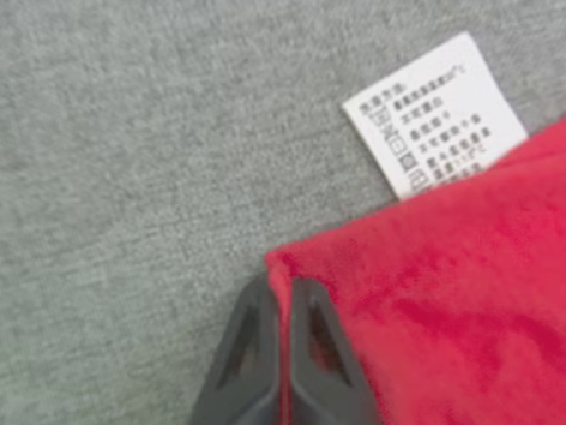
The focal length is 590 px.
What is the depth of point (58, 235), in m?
0.094
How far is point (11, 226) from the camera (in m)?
0.094
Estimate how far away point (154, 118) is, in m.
0.097
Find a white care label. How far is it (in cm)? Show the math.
Position in the image: (437, 123)
Edges: (375, 158), (496, 87)
Size in pixels = sqrt((496 - 375)^2 + (158 - 87)^2) = 140 px
Actual size: about 2.5 cm
Distance from the camera = focal length * actual size / size in pixels = 590 * 2.5 / 140 = 10.5 cm
